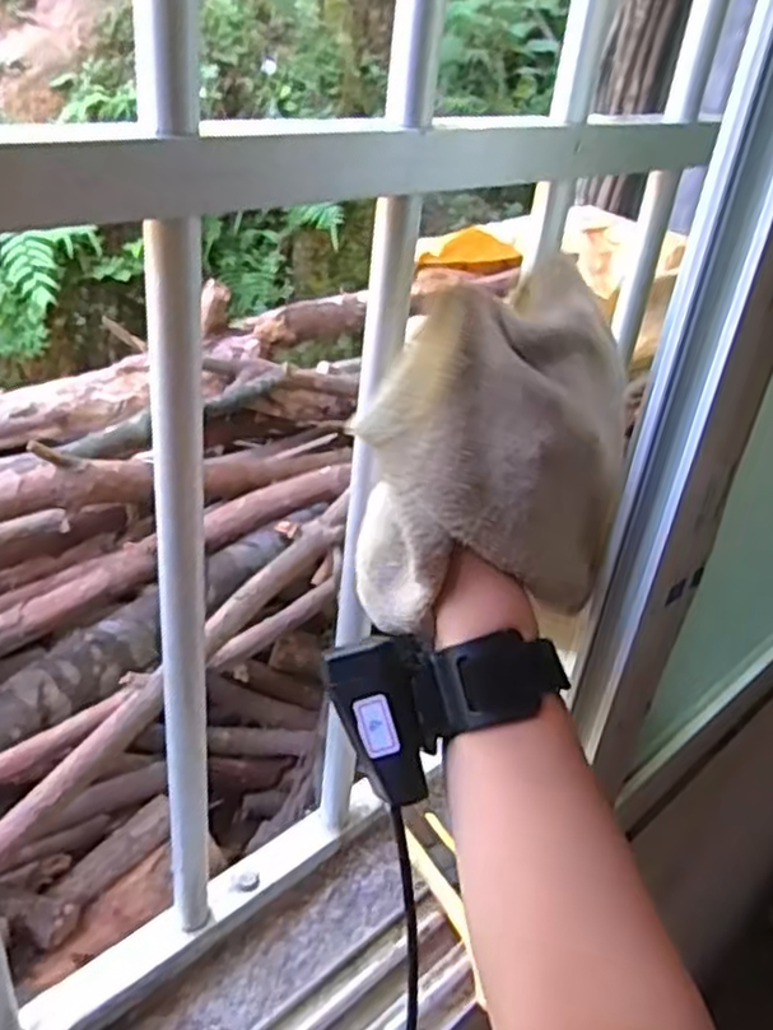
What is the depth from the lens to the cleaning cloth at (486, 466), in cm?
37.6
